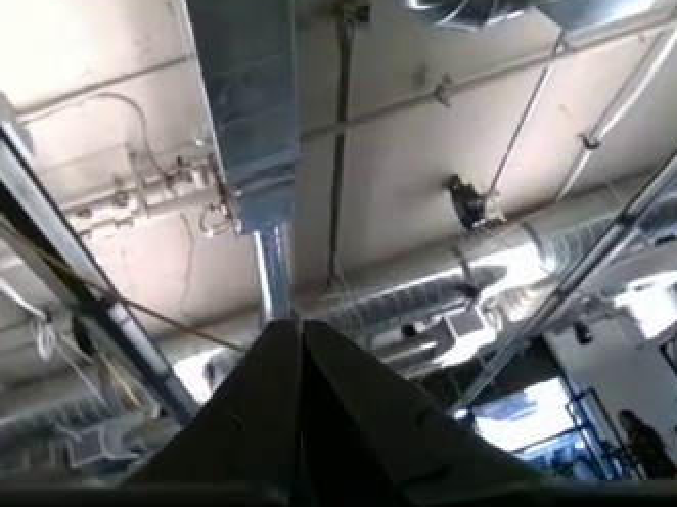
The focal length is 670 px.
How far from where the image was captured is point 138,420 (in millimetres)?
5092

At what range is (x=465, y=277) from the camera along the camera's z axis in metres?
5.02

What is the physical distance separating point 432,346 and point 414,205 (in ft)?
5.79

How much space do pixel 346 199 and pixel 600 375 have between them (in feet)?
11.42

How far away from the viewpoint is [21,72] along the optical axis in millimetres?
2303

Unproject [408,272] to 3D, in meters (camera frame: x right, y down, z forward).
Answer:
(0.475, 0.136, 4.927)

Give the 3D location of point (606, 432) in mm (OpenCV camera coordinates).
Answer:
(2255, 1528, 6143)

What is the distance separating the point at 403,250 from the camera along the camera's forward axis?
4.91m

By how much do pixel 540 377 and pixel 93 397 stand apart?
4.00 meters

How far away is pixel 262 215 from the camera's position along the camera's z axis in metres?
3.16

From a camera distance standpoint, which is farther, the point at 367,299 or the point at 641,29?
the point at 367,299

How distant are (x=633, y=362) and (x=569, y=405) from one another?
0.67 meters

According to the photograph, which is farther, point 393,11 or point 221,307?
point 221,307

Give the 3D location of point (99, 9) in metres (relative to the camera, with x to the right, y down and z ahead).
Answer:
(-0.843, -0.863, 2.224)

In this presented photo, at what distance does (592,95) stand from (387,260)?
68.36 inches

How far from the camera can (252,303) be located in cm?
458.4

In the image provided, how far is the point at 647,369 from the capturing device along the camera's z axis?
20.543 ft

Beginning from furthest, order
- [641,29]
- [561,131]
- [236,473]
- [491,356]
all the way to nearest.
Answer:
[491,356], [561,131], [641,29], [236,473]

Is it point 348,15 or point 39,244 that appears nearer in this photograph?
point 39,244

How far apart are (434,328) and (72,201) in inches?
139.90

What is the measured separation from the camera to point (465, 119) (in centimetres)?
376.9

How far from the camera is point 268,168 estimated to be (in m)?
2.85

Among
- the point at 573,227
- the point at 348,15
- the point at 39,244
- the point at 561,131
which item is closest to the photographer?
the point at 39,244
